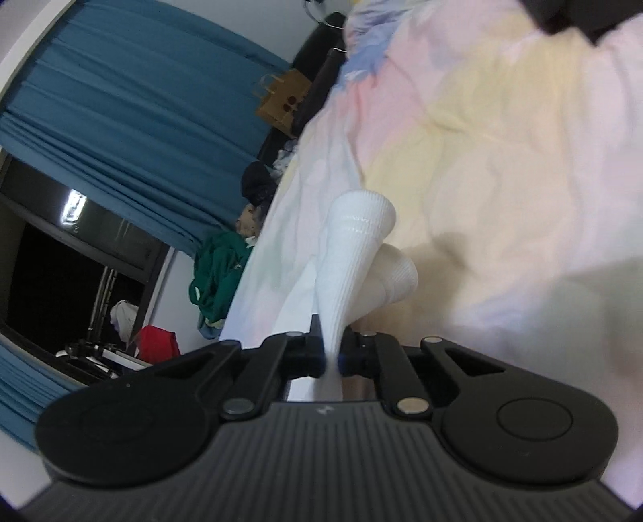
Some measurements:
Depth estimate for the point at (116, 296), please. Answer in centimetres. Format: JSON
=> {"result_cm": 180}
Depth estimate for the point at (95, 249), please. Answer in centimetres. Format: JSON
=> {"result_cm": 145}
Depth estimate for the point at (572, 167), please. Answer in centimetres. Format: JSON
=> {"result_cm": 16}
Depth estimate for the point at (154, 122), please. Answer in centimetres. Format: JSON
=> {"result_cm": 140}
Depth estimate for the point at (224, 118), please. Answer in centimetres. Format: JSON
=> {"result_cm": 157}
